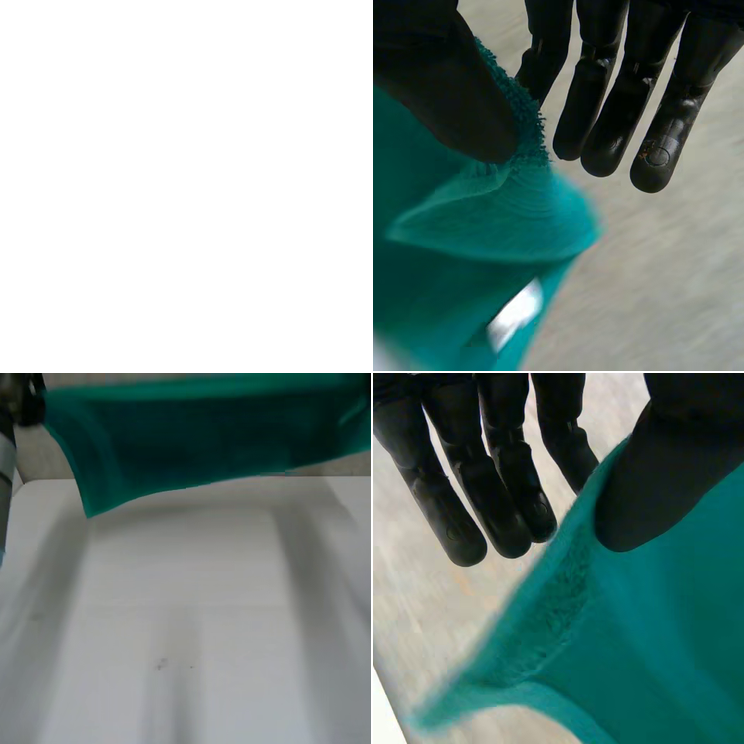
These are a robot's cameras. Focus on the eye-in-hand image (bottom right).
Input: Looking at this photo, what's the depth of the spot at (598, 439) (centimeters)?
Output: 67.8
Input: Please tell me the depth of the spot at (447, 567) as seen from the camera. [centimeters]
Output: 60.6
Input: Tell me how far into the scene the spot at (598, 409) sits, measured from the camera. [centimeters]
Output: 69.3
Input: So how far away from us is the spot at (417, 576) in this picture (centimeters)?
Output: 60.7
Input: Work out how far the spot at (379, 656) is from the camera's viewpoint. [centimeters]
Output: 58.8
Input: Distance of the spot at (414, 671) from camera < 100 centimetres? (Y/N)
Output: Y.
